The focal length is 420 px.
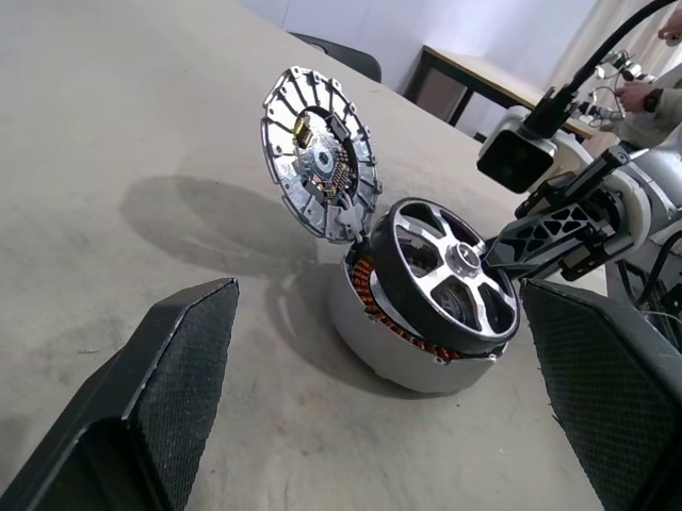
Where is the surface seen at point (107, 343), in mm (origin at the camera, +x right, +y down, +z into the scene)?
(-83, 31, 145)

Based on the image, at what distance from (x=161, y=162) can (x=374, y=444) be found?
0.665 ft

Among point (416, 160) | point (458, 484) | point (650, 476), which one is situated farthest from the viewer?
point (416, 160)

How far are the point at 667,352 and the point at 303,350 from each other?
0.455 ft

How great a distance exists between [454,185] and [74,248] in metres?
0.37

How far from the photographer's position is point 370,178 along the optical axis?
212 mm

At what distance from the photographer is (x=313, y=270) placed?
22.9cm

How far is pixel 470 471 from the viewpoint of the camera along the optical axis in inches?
6.56

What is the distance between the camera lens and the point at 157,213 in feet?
0.71

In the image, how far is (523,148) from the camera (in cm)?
26.8

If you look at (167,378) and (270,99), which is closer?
(167,378)

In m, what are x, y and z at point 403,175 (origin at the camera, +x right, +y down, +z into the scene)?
(0.061, -0.080, 0.407)

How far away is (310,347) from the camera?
0.18 m

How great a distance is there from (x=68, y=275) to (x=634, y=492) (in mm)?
186

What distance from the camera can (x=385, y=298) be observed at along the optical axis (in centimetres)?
18.0

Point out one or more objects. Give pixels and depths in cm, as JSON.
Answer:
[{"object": "round silver-white segmented lid", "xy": [321, 168], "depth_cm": 18.9}]

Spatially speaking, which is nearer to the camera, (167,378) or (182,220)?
(167,378)

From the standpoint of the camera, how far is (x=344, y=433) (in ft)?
0.52
